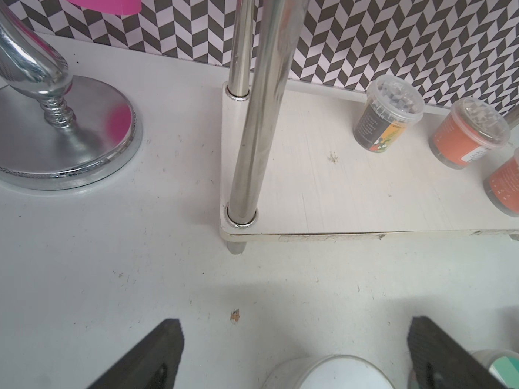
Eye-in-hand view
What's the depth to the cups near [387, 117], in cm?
28.0 cm from the camera.

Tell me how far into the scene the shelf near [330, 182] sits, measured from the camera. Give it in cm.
Approximately 28.1 cm.

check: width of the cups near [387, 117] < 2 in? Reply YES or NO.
NO

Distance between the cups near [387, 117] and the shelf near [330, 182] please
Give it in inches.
My estimate is 3.7 in.

